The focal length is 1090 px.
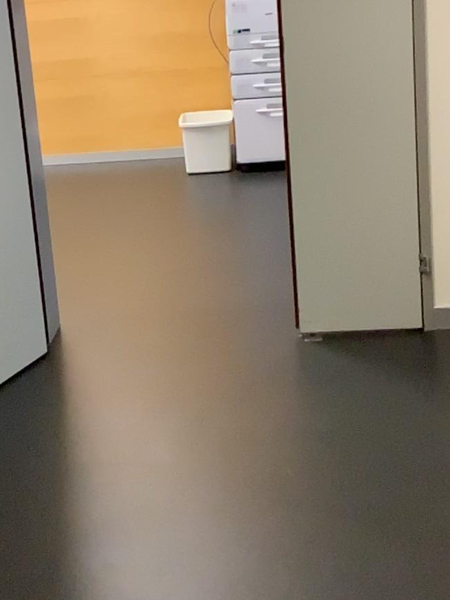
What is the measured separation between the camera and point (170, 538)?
8.81 feet

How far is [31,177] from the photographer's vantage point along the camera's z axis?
3.84 metres

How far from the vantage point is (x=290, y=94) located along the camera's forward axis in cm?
370

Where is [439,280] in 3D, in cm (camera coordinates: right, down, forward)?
(75, -7, 390)

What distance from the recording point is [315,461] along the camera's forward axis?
9.87 ft

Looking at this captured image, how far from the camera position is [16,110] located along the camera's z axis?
373 centimetres

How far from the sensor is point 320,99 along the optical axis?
366cm

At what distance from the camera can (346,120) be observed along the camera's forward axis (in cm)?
367

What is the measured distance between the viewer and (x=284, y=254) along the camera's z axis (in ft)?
15.5

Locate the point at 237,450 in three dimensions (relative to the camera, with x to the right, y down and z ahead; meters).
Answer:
(0.03, 0.41, 3.11)

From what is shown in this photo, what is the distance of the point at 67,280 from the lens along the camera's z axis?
470 centimetres
